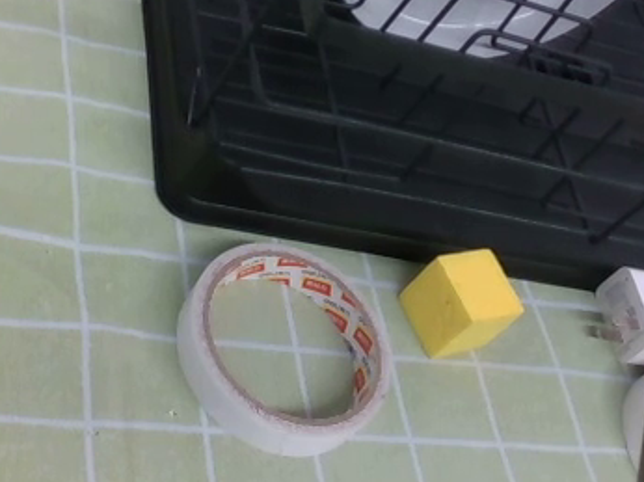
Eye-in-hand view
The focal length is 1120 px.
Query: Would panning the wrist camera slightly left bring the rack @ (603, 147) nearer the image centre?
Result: no
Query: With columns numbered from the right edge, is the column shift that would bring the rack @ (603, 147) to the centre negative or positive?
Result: positive
